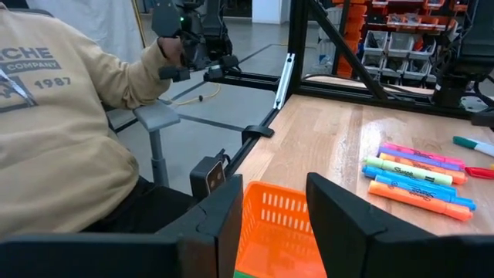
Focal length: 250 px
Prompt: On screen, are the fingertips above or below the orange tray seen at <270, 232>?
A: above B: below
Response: A

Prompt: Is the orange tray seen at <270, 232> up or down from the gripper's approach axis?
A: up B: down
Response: B

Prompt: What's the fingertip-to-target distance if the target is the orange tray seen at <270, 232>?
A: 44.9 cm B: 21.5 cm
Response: B

